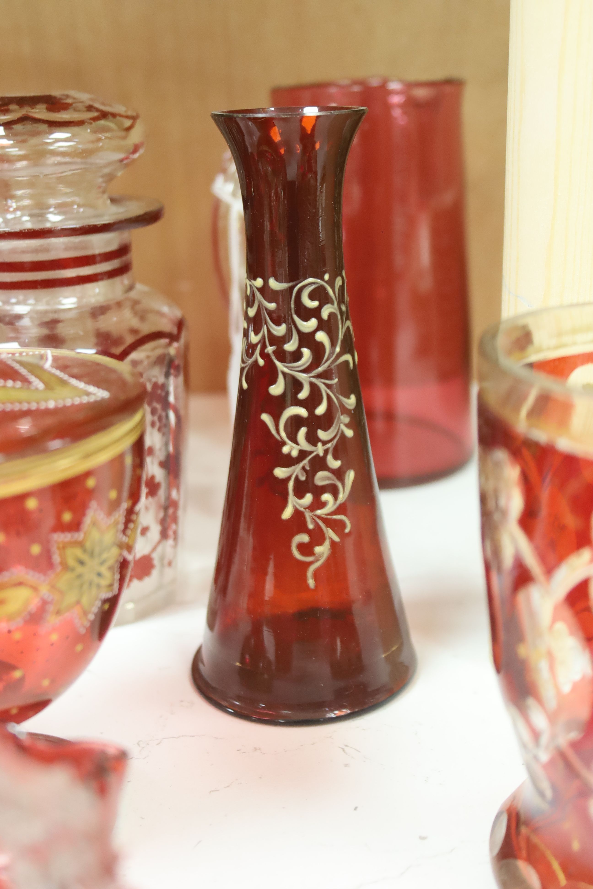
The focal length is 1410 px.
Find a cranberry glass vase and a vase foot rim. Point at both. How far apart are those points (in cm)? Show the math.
Cranberry glass vase: pixel (300, 454), depth: about 44.7 cm
Vase foot rim: pixel (288, 720), depth: about 45.7 cm
Gap across the image: about 8.6 cm
Depth gap = 45.7 - 44.7 = 1.0 cm
Straight-line distance = sqrt(gap across the image^2 + depth gap^2) = sqrt(8.6^2 + 1.0^2) = 8.7 cm
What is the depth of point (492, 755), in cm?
44.4
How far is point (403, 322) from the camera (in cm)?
63.3
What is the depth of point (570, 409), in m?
0.344
